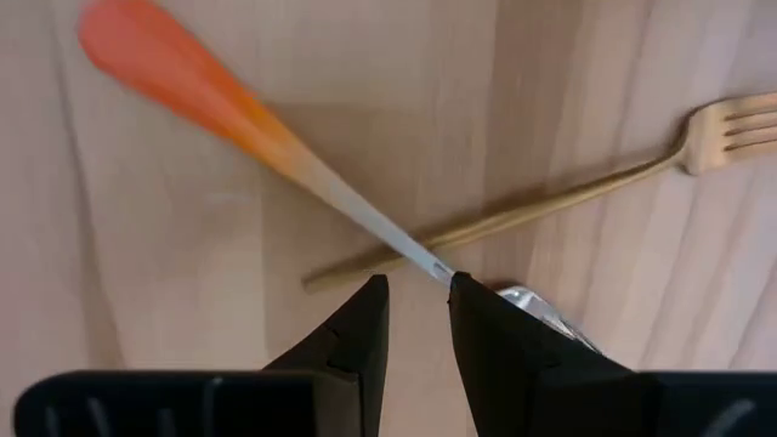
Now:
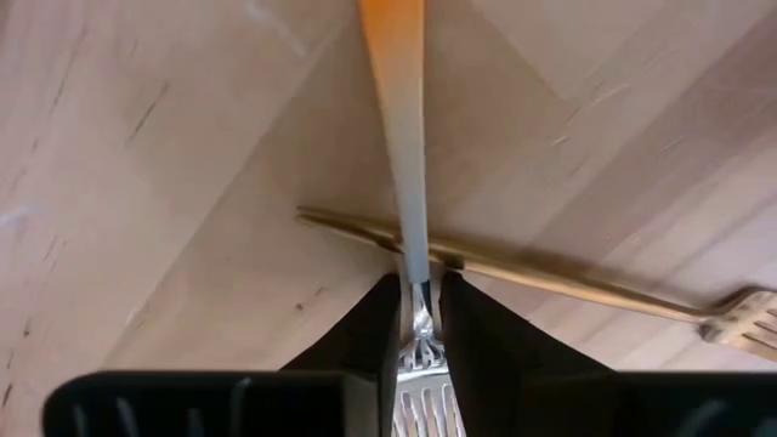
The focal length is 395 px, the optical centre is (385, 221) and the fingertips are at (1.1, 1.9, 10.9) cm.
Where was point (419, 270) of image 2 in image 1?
[423, 259]
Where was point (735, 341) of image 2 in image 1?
[726, 158]
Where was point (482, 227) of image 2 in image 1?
[443, 211]
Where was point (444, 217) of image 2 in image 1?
[413, 221]
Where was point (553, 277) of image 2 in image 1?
[522, 210]
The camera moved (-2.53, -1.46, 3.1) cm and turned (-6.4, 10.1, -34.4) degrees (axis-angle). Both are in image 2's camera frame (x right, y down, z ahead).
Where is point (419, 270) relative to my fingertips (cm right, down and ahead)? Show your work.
In image 1: (423, 259)
Lens distortion: small
Without the rotation = (423, 259) rotated by (6.4, -10.1, 34.4) degrees = (342, 212)
Parallax in x = 342 − 419 = -77 px
Pixels from centre = 342 − 385 = -43 px
Depth = (focal length × move right − pixels from centre × move ahead) ÷ parallax = (395 × (-2.53) − (-43) × 3.1) ÷ (-77) = (-999.35 − (-133.3)) ÷ (-77) = -866.05 ÷ (-77) = 11.2 cm
Right of the camera = (x − centre x) × depth ÷ focal length = (419 − 385) × 11.2 ÷ 395 = 1.0 cm
Down from the camera = (y − centre y) × depth ÷ focal length = (270 − 221) × 11.2 ÷ 395 = 1.4 cm
From the fingertips = (right, down, depth) − fingertips = (1.0, 1.4, 11.2) − (1.1, 1.9, 10.9) = (-0.1, -0.5, 0.3) cm
If I closed now, would that point be between the fingertips? yes
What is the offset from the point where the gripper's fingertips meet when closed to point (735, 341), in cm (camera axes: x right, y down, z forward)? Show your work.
In image 1: (726, 158)
Lens distortion: small
Without the rotation = (726, 158) rotated by (6.4, -10.1, 34.4) degrees = (613, 287)
Parallax in x = 613 − 735 = -122 px
Pixels from centre = 613 − 385 = 228 px
Depth = (focal length × move right − pixels from centre × move ahead) ÷ parallax = (395 × (-2.53) − 228 × 3.1) ÷ (-122) = (-999.35 − 706.8) ÷ (-122) = -1706.15 ÷ (-122) = 14.0 cm
Right of the camera ≈ 12.6 cm
Down from the camera ≈ 4.3 cm
From the fingertips = (right, down, depth) − fingertips = (12.6, 4.3, 14.0) − (1.1, 1.9, 10.9) = (11.5, 2.4, 3.1) cm
If I closed now, would that point be between the fingertips? no
